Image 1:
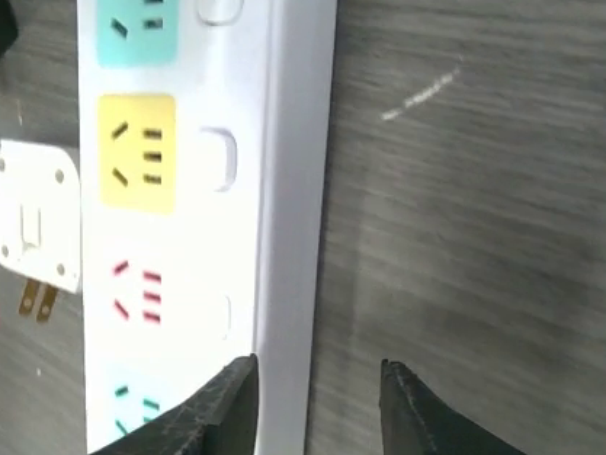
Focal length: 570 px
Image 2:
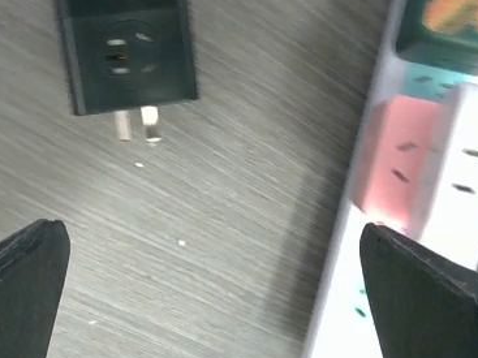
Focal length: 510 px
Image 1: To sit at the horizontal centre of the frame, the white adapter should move right.
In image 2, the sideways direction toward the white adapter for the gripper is right.
